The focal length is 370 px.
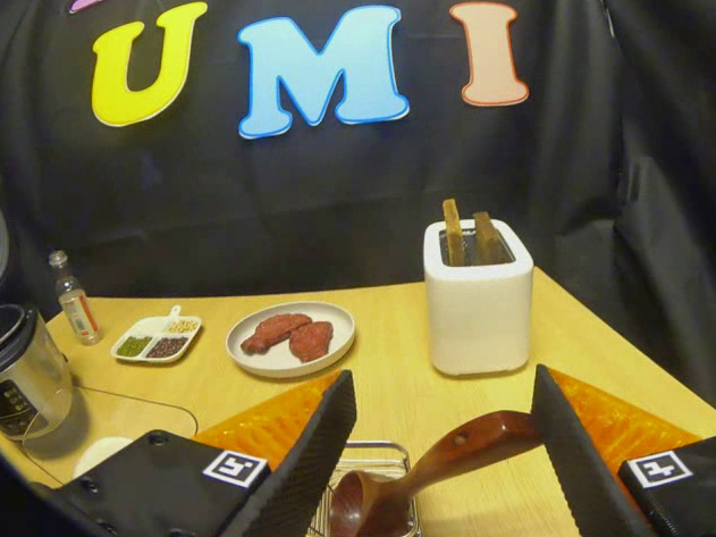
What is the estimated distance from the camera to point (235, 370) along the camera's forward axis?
502 millimetres

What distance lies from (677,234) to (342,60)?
846 millimetres

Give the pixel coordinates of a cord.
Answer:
(121, 395)

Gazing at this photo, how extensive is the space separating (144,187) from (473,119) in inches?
30.43

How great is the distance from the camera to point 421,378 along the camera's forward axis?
43.8 cm

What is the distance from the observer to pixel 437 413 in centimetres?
37.5

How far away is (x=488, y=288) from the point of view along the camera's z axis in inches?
14.34

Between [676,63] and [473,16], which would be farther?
[473,16]

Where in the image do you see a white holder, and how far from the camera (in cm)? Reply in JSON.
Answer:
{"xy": [479, 305], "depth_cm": 37.4}

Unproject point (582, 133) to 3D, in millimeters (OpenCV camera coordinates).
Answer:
(522, -363, 687)

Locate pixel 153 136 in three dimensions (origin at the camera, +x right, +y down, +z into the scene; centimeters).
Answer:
(-48.5, -30.7, 68.3)

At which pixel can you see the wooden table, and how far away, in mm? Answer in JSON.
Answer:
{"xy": [592, 355], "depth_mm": 398}

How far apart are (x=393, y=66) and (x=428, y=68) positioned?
7.8 centimetres

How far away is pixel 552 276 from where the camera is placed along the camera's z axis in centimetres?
84.9

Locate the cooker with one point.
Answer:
(2, 369)

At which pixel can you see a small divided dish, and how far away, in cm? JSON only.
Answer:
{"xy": [158, 340], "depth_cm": 58.7}

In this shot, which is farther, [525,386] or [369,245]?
[369,245]

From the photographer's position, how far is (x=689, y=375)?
1.618ft

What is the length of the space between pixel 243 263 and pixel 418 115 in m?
0.53

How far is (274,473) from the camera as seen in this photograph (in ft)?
0.26

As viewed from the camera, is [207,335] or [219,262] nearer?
[207,335]

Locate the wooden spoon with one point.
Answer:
[445, 459]

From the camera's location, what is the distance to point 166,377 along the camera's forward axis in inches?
19.46
